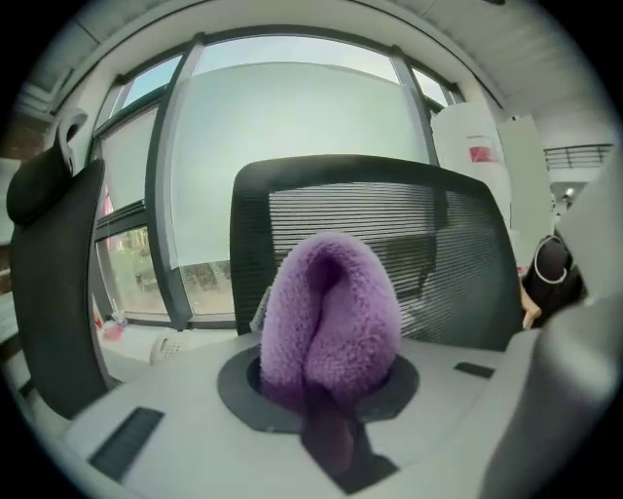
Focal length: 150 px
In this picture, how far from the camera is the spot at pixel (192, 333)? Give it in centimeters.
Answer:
60.4 cm.
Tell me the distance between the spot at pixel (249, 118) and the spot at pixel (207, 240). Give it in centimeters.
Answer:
71.4 cm.
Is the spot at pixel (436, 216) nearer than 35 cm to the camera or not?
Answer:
Yes.
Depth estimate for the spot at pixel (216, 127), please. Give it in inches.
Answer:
23.0 in.
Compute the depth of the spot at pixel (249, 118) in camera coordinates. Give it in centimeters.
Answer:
61.0 cm.
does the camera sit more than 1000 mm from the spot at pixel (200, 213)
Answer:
No.
